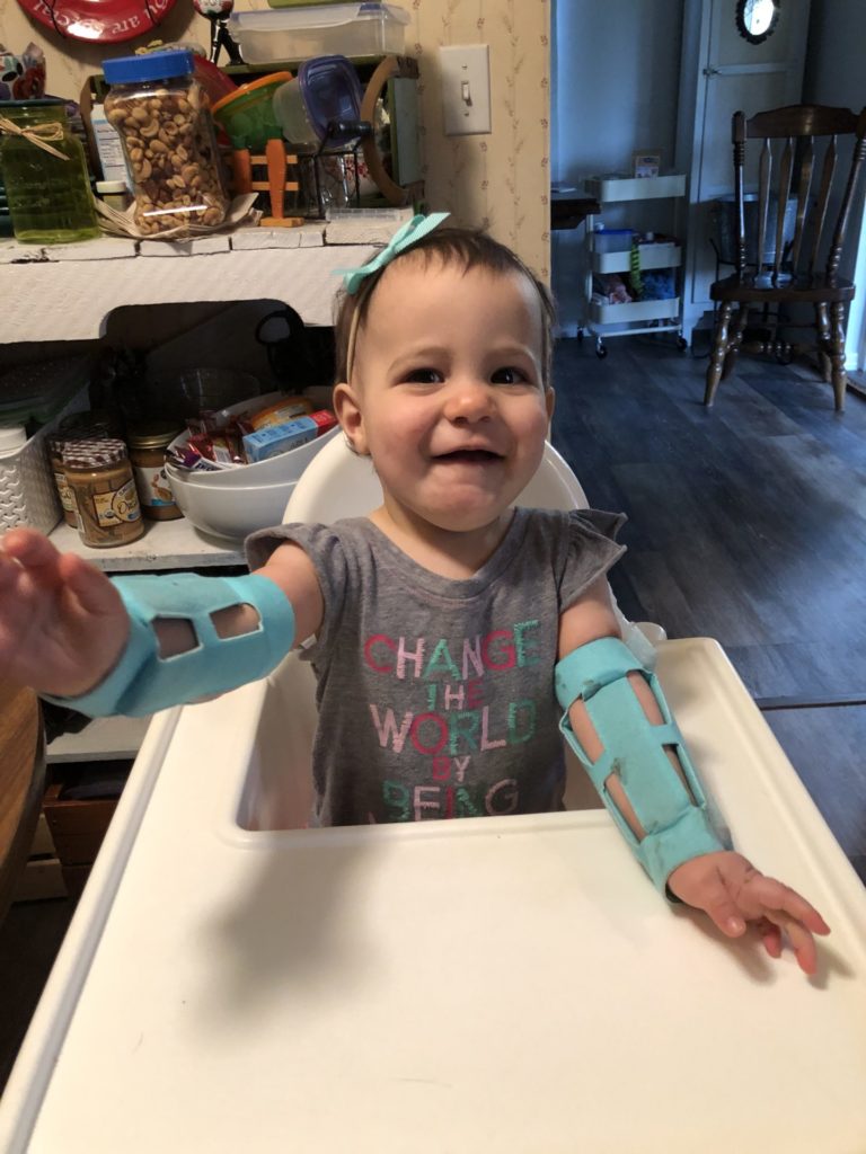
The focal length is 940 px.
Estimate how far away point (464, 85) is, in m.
1.424
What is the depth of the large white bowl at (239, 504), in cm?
126.6
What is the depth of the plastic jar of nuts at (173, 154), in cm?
112.6
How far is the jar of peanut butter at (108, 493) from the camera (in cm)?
130.5
